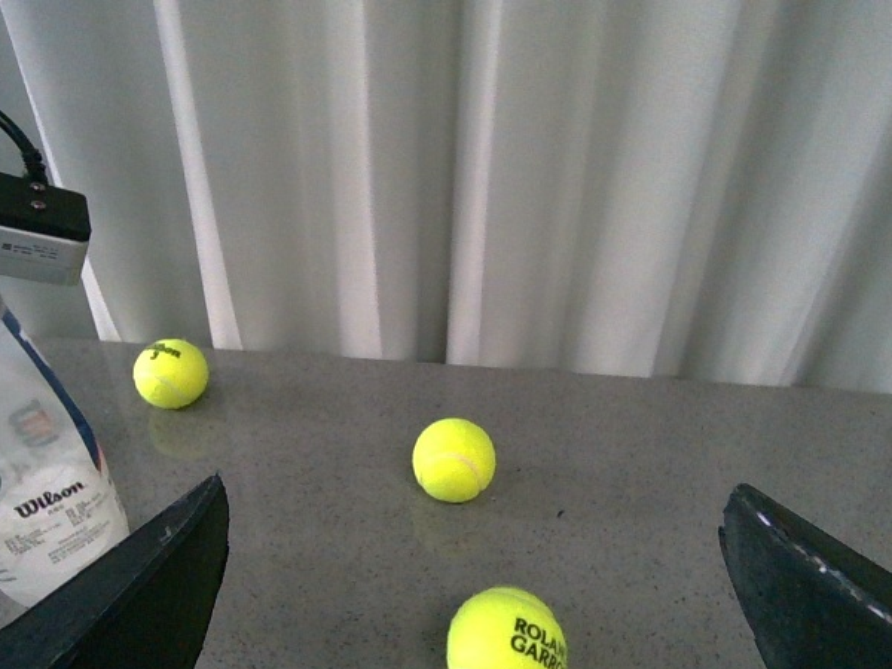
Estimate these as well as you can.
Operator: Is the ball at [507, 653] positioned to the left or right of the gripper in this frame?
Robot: Right
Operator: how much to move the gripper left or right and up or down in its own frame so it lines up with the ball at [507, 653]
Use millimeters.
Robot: Right: 40 millimeters and down: 220 millimeters
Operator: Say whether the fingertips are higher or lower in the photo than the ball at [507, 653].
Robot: Higher
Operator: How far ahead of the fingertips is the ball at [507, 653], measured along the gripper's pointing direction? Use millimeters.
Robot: 118 millimeters
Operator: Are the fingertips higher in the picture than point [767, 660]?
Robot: Yes
